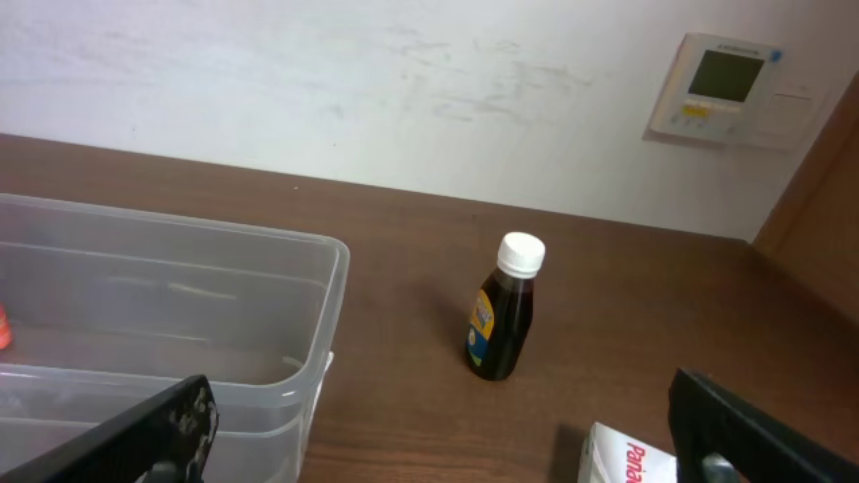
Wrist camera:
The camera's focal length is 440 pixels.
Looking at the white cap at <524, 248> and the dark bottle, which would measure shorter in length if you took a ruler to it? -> The white cap.
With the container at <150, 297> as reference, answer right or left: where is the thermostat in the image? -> Right.
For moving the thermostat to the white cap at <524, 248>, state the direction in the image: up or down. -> Down.
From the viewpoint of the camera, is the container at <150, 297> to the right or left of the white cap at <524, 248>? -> Left.
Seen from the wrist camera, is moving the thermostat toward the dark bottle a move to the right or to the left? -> Left.
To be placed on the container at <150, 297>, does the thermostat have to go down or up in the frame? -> Down.
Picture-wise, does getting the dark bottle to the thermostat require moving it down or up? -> Up.
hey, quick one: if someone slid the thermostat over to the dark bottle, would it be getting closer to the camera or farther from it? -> Closer.
